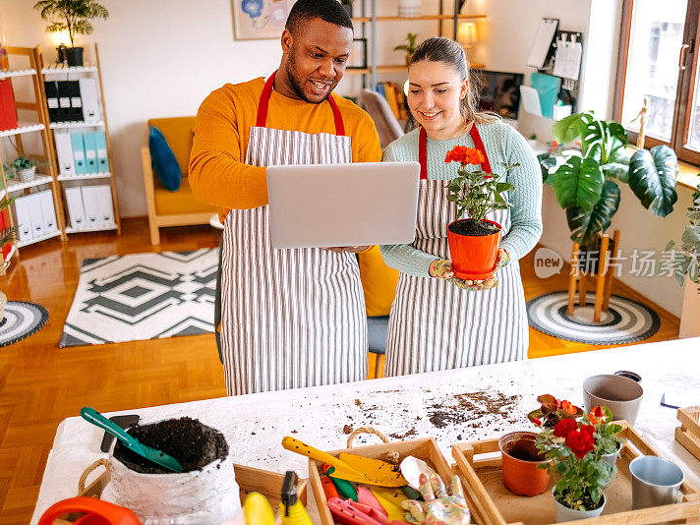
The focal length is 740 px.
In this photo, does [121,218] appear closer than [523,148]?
No

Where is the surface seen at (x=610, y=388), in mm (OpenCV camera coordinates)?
(521, 253, 1473)

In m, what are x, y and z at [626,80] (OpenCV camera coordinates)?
(1.64, -1.08, 4.36)

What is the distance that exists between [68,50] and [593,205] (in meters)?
3.78

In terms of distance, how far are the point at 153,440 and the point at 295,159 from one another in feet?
2.86

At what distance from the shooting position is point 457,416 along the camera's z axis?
1555mm

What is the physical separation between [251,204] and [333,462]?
22.9 inches

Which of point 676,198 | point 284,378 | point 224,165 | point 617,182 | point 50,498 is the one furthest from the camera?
point 617,182

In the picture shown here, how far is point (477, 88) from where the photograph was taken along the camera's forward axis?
80.0 inches

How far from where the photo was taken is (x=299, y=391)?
1.67 m

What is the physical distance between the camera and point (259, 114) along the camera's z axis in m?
1.77

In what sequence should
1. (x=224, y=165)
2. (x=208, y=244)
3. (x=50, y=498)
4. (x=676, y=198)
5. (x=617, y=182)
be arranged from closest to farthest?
(x=50, y=498) < (x=224, y=165) < (x=676, y=198) < (x=617, y=182) < (x=208, y=244)

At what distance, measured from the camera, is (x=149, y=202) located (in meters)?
5.40

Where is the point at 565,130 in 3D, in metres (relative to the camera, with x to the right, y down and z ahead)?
(1.12, -0.69, 3.83)

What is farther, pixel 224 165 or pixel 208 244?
pixel 208 244

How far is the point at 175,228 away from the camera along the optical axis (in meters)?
5.87

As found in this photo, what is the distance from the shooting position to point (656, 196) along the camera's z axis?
11.5 ft

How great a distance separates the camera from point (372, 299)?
9.12 feet

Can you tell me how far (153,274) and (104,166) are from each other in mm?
1227

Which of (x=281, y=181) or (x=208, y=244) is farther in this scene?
(x=208, y=244)

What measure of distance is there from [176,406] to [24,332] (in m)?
2.73

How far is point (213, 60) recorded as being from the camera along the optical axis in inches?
233

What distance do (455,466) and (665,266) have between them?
1.57 m
